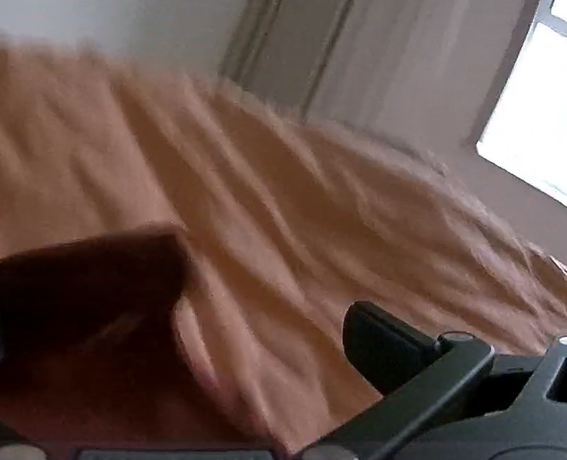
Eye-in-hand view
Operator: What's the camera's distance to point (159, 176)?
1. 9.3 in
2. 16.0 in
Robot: 2
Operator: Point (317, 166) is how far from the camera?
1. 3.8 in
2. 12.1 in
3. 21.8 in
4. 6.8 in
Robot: 3
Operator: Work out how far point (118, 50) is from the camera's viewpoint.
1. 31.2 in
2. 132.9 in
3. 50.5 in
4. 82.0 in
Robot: 4
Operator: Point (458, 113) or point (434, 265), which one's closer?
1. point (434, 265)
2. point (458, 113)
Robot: 1
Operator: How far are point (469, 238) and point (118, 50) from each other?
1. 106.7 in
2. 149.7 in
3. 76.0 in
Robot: 3
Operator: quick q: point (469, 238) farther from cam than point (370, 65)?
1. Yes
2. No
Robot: 2
